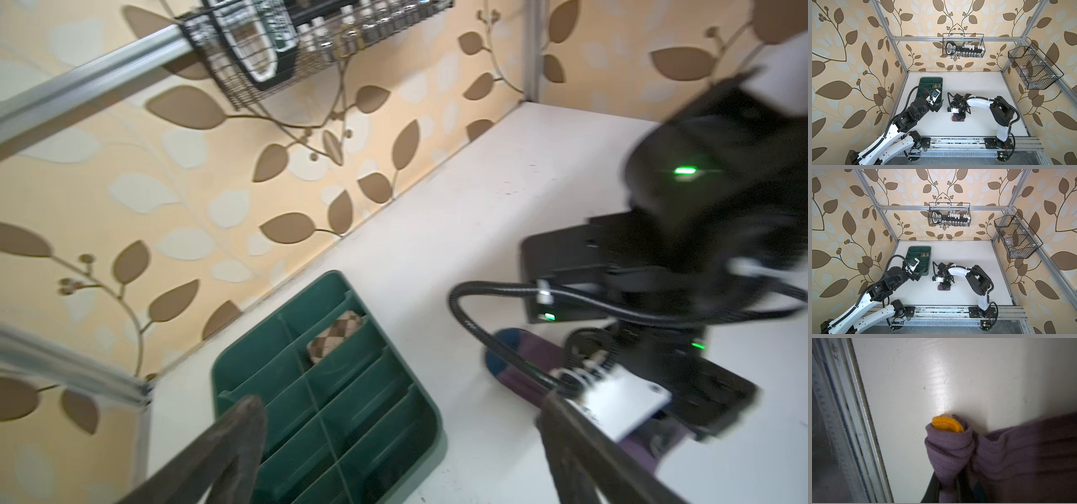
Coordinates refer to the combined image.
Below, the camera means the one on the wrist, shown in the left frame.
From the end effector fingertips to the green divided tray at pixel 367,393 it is 32.2cm.
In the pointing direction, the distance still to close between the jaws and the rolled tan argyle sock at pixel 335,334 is 26.7cm.
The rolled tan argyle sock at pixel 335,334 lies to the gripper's left.
